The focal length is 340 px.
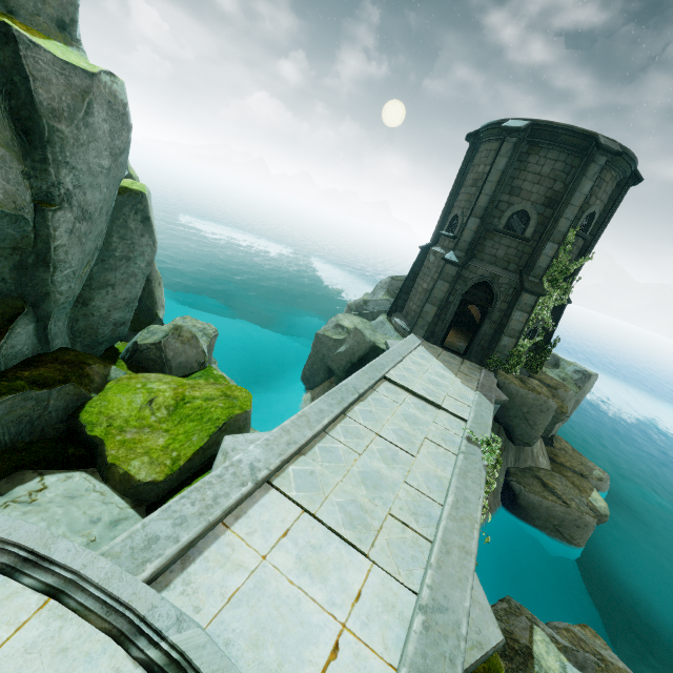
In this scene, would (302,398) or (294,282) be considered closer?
(302,398)

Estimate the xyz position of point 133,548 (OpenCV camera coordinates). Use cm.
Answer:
(-244, 254, 403)

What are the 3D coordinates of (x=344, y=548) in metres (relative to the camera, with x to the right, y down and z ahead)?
(0.12, 3.25, 5.17)

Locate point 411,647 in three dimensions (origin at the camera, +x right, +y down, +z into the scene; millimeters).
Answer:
(899, 3715, 4023)

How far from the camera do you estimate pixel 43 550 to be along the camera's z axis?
3689mm

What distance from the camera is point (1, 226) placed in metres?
5.04

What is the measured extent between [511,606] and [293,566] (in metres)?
8.14

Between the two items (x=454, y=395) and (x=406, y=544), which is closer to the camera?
(x=406, y=544)

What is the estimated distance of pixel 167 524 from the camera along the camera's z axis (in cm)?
441

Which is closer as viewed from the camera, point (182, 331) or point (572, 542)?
point (182, 331)

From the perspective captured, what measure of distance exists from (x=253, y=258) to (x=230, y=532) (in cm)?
7906

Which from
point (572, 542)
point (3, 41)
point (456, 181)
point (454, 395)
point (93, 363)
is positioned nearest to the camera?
point (3, 41)

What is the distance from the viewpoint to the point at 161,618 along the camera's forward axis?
11.4 ft

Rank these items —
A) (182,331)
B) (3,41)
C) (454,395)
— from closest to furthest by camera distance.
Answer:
(3,41)
(182,331)
(454,395)

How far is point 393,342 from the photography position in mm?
14266

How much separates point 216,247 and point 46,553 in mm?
81088

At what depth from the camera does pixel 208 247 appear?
246 feet

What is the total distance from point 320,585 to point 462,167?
59.2 feet

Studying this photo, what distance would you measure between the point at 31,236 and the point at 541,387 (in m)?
17.1

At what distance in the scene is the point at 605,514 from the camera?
1549 cm

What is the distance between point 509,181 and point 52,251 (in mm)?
15594

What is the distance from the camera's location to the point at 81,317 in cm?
768

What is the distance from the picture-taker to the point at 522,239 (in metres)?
14.1
